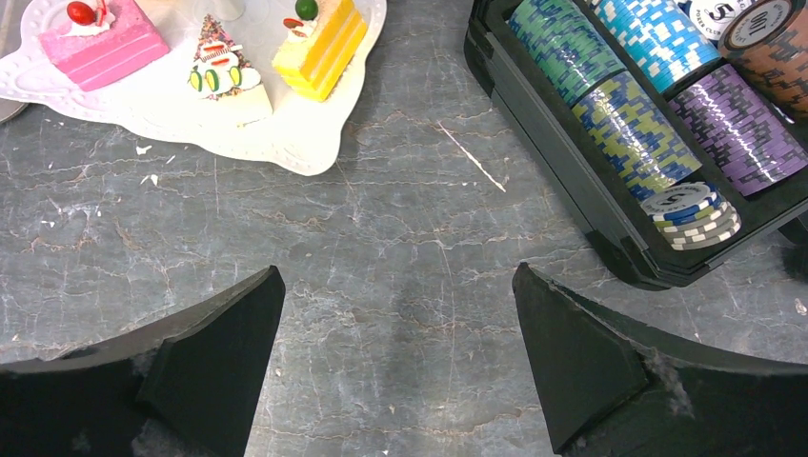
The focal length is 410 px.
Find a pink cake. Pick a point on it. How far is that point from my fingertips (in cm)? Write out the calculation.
Where the fingertips would meet: pixel (397, 276), depth ≈ 15.0 cm
Pink cake: pixel (99, 57), depth ≈ 27.6 cm
Ahead = object depth - fingertip depth = 27.6 - 15.0 = 12.6 cm
Right of the fingertips ≈ -20.3 cm
Down from the fingertips ≈ -13.3 cm
Distance = √(ahead² + right² + down²) = √(12.6² + (-20.3)² + (-13.3)²) = 27.3 cm
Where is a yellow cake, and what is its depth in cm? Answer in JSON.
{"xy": [318, 48], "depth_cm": 26.2}
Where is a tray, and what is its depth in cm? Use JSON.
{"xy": [138, 104], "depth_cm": 28.8}
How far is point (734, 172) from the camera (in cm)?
22.5
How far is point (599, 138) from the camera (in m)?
0.231
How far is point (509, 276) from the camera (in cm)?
26.6
